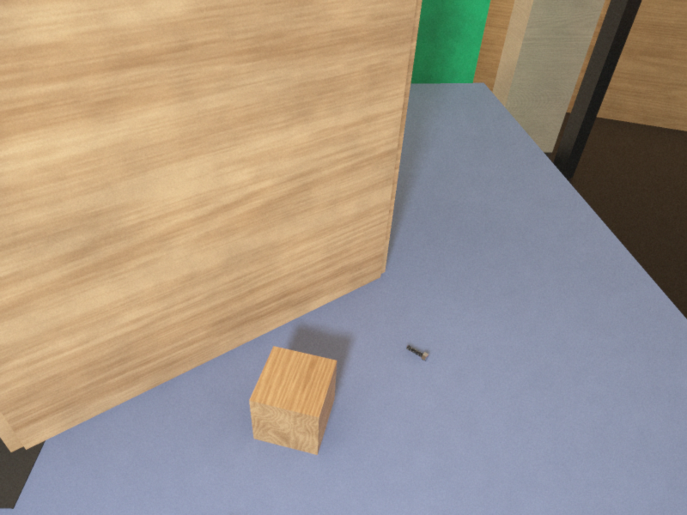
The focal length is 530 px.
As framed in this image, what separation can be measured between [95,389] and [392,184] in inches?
10.80

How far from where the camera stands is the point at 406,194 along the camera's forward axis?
61.9 cm

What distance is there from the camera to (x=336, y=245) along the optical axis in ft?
1.434

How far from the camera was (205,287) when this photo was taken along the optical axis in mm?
374

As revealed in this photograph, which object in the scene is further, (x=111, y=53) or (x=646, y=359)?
(x=646, y=359)

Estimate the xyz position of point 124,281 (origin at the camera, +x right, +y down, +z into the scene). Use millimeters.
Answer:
(-137, 15, 330)

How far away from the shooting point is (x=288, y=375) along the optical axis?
0.359 metres

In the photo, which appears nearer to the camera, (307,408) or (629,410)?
(307,408)

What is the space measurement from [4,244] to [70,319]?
0.222 ft

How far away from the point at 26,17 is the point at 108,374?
0.766 ft

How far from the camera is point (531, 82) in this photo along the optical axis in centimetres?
224.2

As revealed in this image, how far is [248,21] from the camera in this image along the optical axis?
283 millimetres

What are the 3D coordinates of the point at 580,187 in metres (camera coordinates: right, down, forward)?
(1.025, -0.303, 2.277)

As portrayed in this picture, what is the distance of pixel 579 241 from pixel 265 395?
1.284 ft

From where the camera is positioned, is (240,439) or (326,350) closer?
(240,439)

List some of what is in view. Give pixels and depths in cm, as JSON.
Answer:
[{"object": "cube", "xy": [294, 399], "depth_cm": 34.5}]

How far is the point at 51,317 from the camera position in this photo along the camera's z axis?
312 millimetres

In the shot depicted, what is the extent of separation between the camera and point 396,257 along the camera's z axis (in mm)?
531
